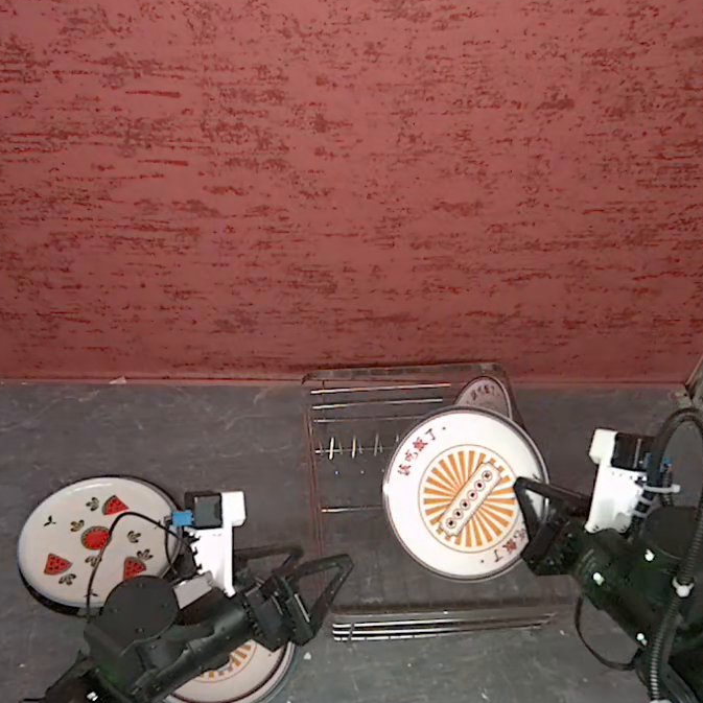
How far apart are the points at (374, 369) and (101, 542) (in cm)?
51.1
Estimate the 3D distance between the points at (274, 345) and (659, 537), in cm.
76.5
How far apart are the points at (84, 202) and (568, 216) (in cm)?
66.0
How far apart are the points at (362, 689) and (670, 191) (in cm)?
77.0
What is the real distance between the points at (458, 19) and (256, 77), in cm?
23.6
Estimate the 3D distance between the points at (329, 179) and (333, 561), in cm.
55.2
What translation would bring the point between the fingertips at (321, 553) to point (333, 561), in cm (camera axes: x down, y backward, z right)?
0.1, 5.3, 1.0
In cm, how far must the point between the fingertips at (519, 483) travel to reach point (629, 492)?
12.5
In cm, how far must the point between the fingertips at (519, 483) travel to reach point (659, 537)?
20.2
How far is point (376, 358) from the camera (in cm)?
125.0
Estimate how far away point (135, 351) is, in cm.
123.0
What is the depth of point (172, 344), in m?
1.217
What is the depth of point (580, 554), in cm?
66.7
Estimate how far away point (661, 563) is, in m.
0.565
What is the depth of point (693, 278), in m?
1.130
